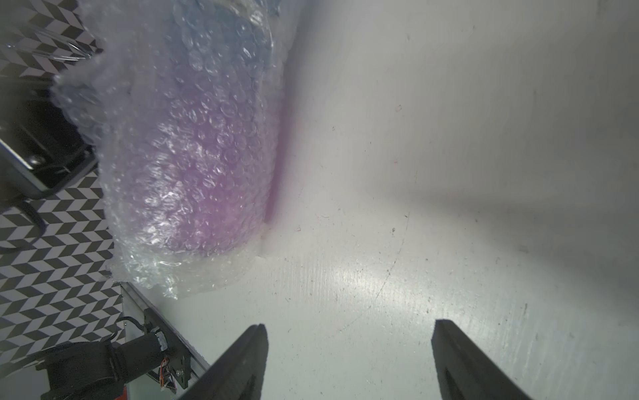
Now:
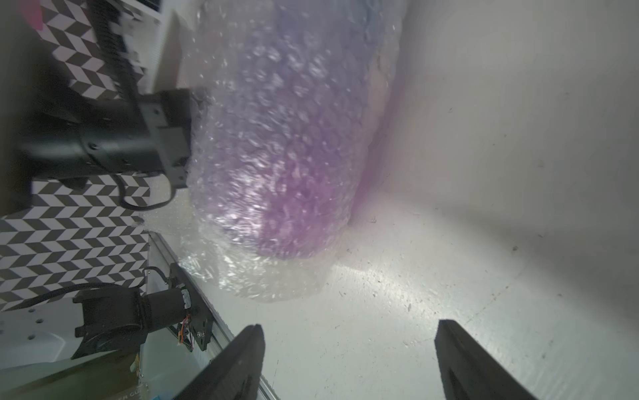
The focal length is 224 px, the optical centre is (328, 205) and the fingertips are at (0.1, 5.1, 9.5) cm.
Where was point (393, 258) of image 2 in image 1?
[317, 258]
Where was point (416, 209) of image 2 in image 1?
[325, 212]
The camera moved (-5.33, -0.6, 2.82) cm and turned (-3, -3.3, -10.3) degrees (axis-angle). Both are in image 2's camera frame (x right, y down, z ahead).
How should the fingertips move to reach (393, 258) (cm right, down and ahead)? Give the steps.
Same point in image 1: (317, 258)
Lens distortion: small
Corrected for the turn = (317, 258) rotated by (3, 3.3, 10.3) degrees = (322, 244)
Disparity in x = 322 - 393 = -71 px
Pixels from centre = 322 - 328 = -6 px
Depth = (focal length * move right - pixels from centre * move ahead) / disparity = (224 * (-5.33) - (-6) * 2.82) / (-71) = (-1193.92 - (-16.92)) / (-71) = -1177 / (-71) = 16.6 cm
Right of the camera: about 4.8 cm
Down from the camera: about 3.6 cm
From the fingertips = (right, down, depth) - fingertips = (4.8, 3.6, 16.6) - (0.1, 5.1, 9.5) = (4.7, -1.5, 7.1) cm
If I closed now, would that point be between the fingertips? no
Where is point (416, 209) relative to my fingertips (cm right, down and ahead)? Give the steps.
Same point in image 1: (325, 212)
Lens distortion: small
Corrected for the turn = (325, 212) rotated by (3, 3.3, 10.3) degrees = (338, 201)
Disparity in x = 338 - 416 = -78 px
Pixels from centre = 338 - 328 = 10 px
Depth = (focal length * move right - pixels from centre * move ahead) / disparity = (224 * (-5.33) - 10 * 2.82) / (-78) = (-1193.92 - 28.2) / (-78) = -1222.12 / (-78) = 15.7 cm
Right of the camera = (x - centre x) * depth / focal length = (416 - 328) * 15.7 / 224 = 6.2 cm
Down from the camera = (y - centre y) * depth / focal length = (209 - 205) * 15.7 / 224 = 0.3 cm
From the fingertips = (right, down, depth) - fingertips = (6.2, 0.3, 15.7) - (0.1, 5.1, 9.5) = (6.1, -4.8, 6.2) cm
If I closed now, would that point be between the fingertips? no
